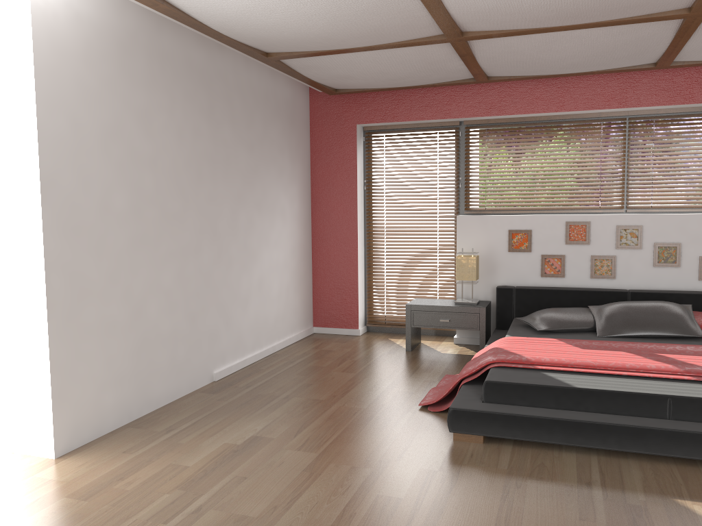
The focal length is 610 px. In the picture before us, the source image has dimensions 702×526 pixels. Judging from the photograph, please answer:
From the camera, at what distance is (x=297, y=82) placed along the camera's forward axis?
584 centimetres

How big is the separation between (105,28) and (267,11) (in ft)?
3.04

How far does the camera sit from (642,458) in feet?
9.98

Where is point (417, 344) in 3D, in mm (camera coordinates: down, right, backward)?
(762, 622, -5657)

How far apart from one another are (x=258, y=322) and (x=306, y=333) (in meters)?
0.99

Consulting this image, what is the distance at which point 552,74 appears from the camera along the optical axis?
5.04 metres

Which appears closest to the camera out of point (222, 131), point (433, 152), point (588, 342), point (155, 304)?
point (155, 304)

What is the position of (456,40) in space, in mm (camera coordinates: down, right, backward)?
(-1462, 696, -3996)

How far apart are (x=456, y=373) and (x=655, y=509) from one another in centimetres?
220

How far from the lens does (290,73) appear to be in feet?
16.1

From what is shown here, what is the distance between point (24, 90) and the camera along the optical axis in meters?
2.98

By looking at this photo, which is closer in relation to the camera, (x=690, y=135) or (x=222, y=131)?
(x=222, y=131)

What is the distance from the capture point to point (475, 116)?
5.59 m

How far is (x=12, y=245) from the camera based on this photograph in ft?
10.1

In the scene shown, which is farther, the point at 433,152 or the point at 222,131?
the point at 433,152

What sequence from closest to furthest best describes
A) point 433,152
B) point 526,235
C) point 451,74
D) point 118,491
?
point 118,491
point 451,74
point 526,235
point 433,152

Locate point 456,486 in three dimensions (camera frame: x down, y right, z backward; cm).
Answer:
(101, 48, -276)

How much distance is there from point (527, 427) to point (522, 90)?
3374 millimetres

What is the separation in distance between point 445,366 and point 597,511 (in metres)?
2.38

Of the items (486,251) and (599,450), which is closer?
(599,450)

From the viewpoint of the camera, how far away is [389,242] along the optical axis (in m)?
6.20

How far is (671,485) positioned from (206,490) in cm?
210

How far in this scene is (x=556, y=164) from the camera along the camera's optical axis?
18.3ft
